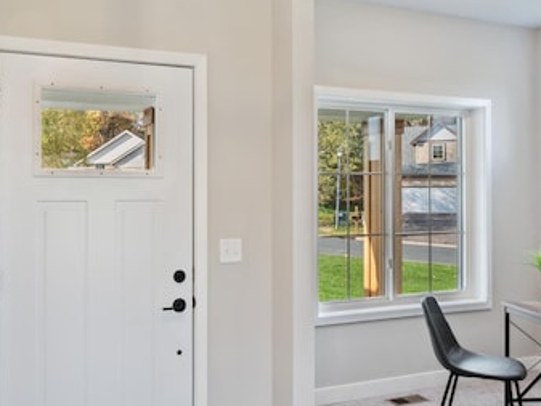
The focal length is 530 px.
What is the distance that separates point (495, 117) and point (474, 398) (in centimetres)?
215

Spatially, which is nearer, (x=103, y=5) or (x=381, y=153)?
(x=103, y=5)

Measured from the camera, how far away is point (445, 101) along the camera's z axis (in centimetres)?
418

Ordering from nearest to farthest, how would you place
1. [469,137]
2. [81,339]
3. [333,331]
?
[81,339]
[333,331]
[469,137]

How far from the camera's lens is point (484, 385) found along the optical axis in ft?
13.6

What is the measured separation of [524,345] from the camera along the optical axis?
4626mm

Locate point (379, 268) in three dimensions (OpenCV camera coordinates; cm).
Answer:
(79, 49, 406)

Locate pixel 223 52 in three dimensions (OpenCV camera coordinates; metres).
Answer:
(-0.25, -0.77, 2.67)

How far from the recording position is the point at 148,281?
2480 mm

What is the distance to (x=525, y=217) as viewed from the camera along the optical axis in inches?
181

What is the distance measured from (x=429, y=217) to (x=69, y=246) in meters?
2.91

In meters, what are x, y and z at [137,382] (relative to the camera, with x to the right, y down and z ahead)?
(-0.64, 0.86, 2.45)

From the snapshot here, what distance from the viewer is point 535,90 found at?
4.61 metres

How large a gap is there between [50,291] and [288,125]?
4.55ft

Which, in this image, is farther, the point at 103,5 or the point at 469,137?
the point at 469,137

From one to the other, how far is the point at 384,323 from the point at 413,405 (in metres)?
0.58

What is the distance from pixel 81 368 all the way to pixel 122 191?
2.76 ft

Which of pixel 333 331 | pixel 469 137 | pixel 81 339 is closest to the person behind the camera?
pixel 81 339

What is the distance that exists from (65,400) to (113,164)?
1108 millimetres

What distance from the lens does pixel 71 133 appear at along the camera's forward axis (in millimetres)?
2314

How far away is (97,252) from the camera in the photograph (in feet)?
7.76

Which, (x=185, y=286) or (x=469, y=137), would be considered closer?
(x=185, y=286)

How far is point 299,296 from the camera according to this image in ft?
8.60
